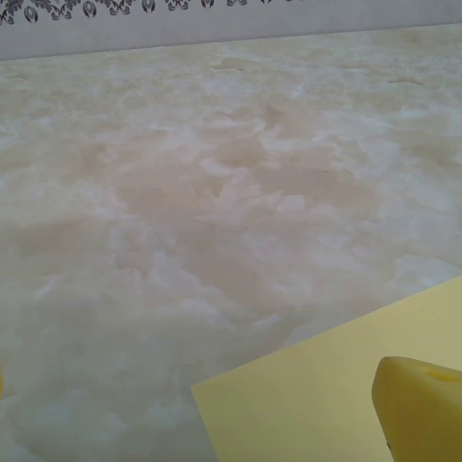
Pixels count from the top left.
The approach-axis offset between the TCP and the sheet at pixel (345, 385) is 0.048 m.
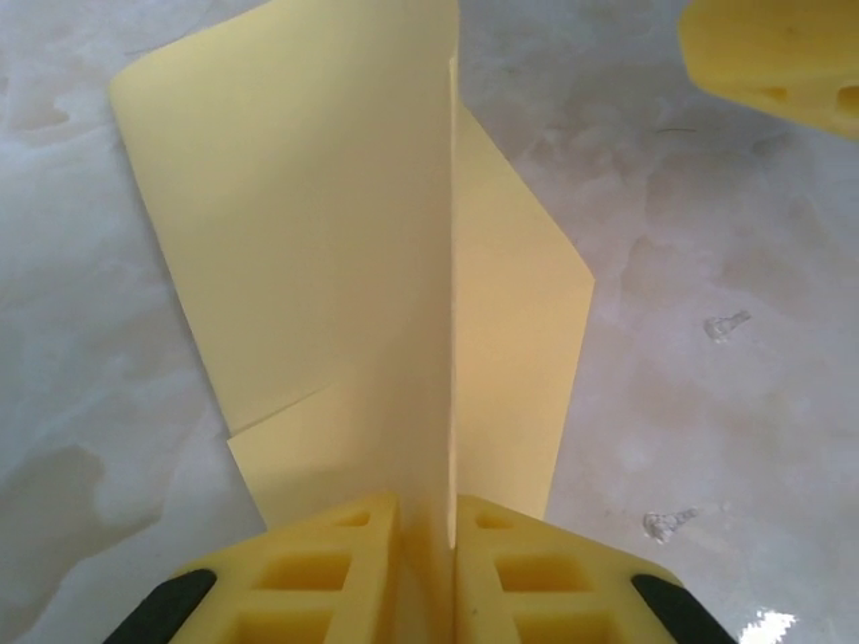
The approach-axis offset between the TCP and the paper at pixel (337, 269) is 0.053 m.
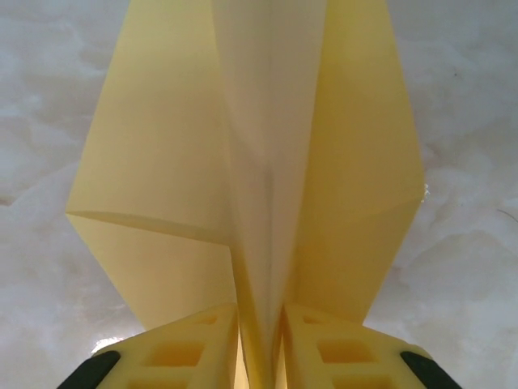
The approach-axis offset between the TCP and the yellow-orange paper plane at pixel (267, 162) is 0.030 m.
